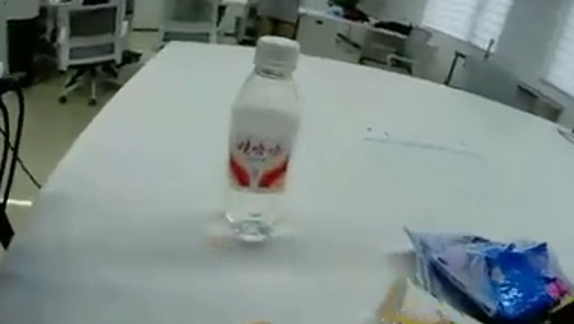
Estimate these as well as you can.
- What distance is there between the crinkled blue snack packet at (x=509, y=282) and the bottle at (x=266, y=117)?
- 26.6 cm
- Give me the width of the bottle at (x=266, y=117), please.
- 4.9 cm
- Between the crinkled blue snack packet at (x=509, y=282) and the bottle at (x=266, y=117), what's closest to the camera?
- the bottle
